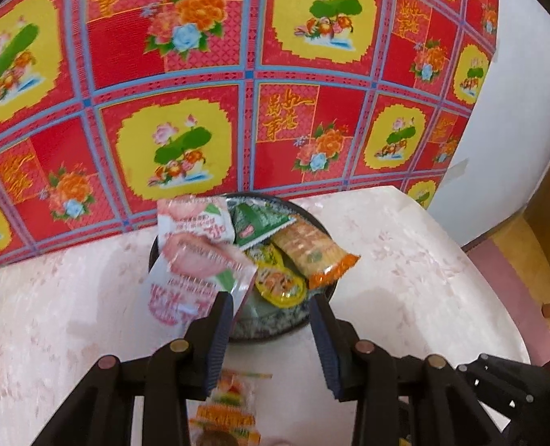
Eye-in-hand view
range to pixel (273, 399): 15 cm.
pixel (339, 422) rearward offset from pixel (211, 335): 5 cm.
distance to pixel (393, 137) minus distance to pixel (360, 56): 10 cm.
pixel (398, 239) vs pixel (182, 149) nearer: Pixel (182, 149).
